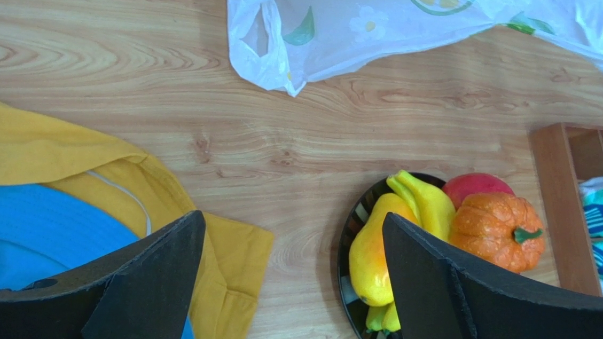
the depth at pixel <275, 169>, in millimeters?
Roughly 379 millimeters from the viewpoint.
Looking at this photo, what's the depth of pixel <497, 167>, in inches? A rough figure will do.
Pixel <497, 167> sits about 20 inches away.
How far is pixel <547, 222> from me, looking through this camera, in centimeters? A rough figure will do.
52 centimeters.
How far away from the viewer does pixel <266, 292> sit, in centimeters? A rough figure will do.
About 35 centimeters.
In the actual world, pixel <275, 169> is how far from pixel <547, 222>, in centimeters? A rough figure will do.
43 centimeters or so.
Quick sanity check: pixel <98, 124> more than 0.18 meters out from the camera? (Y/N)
Y.
